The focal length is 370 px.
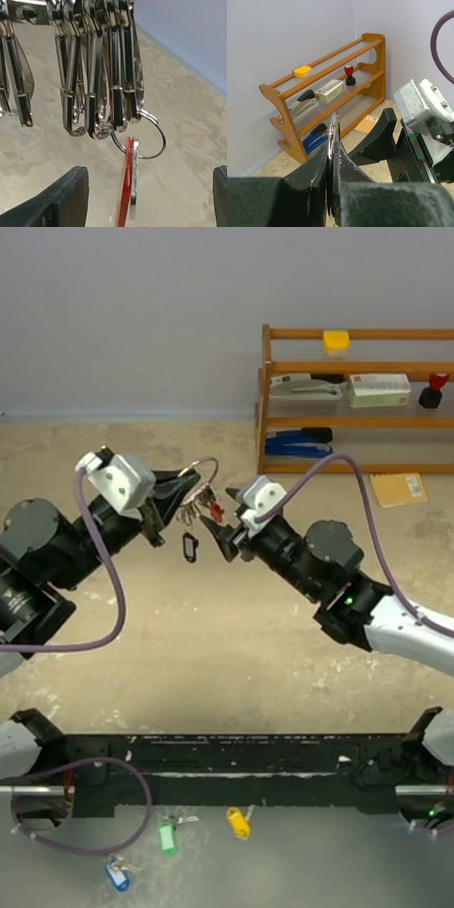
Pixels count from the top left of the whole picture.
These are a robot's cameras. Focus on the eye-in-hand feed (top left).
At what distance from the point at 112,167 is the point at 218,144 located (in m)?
0.18

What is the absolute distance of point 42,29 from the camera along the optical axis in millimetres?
718

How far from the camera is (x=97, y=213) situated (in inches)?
17.77

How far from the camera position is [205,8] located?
0.68 m

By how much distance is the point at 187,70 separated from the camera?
70.0cm

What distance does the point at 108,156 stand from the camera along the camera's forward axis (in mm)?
519

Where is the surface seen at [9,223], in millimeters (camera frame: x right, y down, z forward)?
(-24, 26, 88)

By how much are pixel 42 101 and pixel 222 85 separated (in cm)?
33.4

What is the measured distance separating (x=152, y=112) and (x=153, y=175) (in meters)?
0.13

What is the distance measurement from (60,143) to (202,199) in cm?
21.0

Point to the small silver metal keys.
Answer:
[92,73]

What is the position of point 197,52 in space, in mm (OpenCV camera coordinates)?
(165, -120, 721)

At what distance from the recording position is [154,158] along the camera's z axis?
52.8 centimetres

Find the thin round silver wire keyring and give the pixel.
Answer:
[164, 137]

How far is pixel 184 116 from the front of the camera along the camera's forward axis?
604mm

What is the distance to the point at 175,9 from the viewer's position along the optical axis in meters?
0.73
